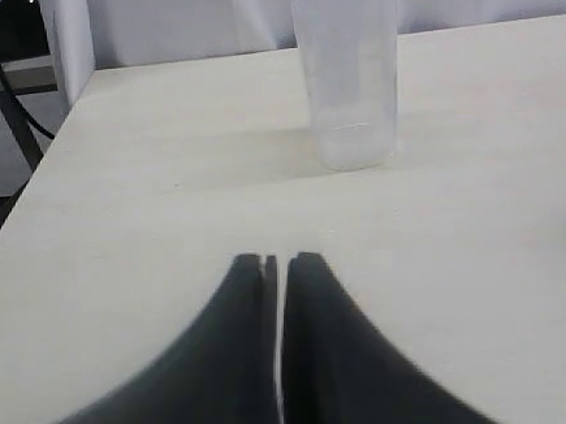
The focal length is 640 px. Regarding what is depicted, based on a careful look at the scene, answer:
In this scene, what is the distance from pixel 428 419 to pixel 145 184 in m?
0.453

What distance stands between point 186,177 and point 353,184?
131mm

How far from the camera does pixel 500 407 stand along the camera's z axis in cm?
30.9

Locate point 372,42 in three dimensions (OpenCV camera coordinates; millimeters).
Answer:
(59, -112, 416)

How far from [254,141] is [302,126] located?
1.71 inches

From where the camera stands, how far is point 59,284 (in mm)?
421

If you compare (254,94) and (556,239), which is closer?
(556,239)

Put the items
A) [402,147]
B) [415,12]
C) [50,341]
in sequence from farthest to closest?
[415,12], [402,147], [50,341]

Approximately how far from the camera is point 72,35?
0.625 metres

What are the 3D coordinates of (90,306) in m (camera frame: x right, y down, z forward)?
(-0.118, 0.057, 0.401)

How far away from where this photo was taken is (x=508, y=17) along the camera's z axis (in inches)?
25.76

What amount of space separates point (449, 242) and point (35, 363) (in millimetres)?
252

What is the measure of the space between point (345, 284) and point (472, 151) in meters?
0.166

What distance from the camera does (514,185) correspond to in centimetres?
43.8

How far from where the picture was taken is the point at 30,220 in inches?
18.96

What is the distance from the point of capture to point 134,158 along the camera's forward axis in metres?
0.534

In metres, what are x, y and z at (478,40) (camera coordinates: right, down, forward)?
(0.194, -0.170, 0.626)

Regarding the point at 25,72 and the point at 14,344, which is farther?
the point at 25,72

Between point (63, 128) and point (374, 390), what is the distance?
57.2cm

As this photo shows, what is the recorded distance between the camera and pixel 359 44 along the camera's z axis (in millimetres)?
415

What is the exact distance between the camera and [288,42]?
2.191 feet

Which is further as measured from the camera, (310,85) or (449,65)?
(449,65)

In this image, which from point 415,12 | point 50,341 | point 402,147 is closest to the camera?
point 50,341
